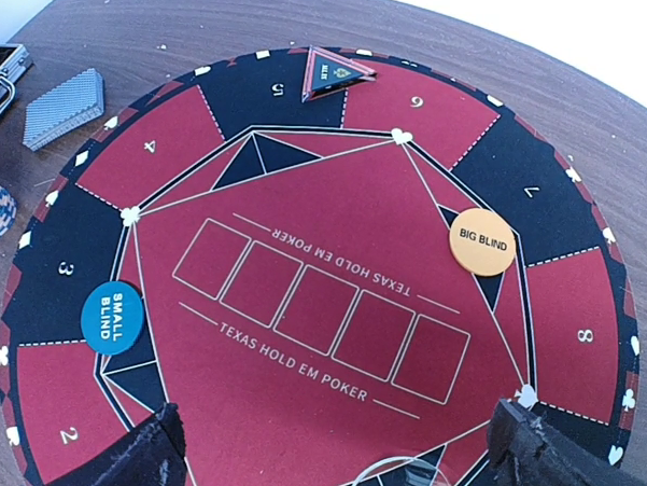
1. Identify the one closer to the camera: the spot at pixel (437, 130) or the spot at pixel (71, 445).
the spot at pixel (71, 445)
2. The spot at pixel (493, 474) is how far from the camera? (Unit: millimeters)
170 millimetres
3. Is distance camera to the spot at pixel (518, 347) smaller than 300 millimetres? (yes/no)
yes
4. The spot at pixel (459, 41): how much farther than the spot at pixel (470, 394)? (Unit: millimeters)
135 millimetres
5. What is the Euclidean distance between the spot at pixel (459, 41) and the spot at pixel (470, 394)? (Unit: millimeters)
335 millimetres
